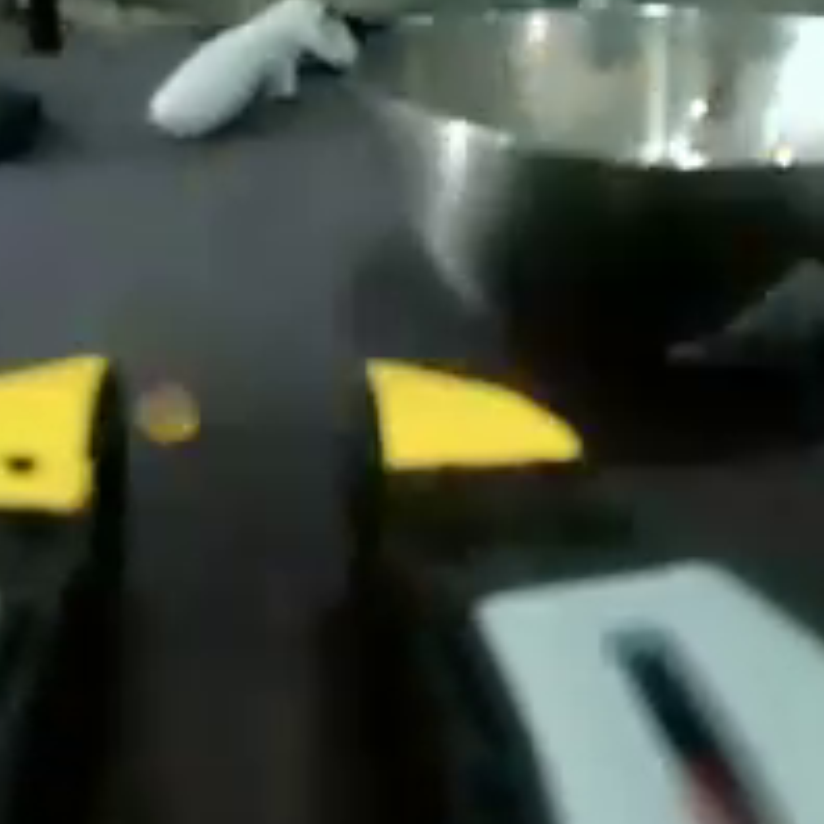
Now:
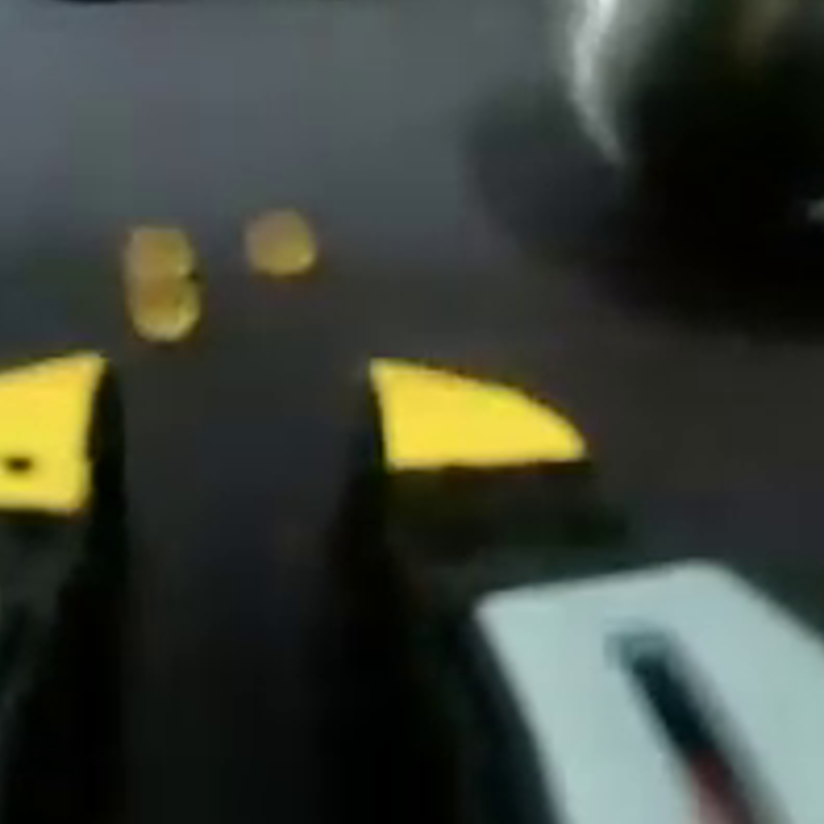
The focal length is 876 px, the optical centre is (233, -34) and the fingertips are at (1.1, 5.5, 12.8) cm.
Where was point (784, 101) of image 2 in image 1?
[645, 251]
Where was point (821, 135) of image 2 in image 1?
[684, 282]
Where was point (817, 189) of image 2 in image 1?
[686, 333]
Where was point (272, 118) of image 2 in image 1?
[158, 280]
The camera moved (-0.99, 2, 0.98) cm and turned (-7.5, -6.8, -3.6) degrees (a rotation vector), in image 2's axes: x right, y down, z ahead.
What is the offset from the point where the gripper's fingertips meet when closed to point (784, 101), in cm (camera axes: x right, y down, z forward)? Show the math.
Match in image 1: (645, 251)
Lens distortion: too large to triangulate
Estimated depth ≈ 15.3 cm
Right of the camera ≈ 11.3 cm
Down from the camera ≈ 2.8 cm
Offset = (right, down, depth) − fingertips = (11.3, 2.8, 15.3) − (1.1, 5.5, 12.8) = (10.2, -2.7, 2.5) cm
Between the fingers? no
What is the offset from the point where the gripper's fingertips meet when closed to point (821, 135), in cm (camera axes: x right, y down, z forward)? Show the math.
Match in image 1: (684, 282)
Lens distortion: too large to triangulate
Estimated depth ≈ 15.0 cm
Right of the camera ≈ 12.2 cm
Down from the camera ≈ 3.5 cm
Offset = (right, down, depth) − fingertips = (12.2, 3.5, 15.0) − (1.1, 5.5, 12.8) = (11.1, -2.0, 2.2) cm
Between the fingers? no
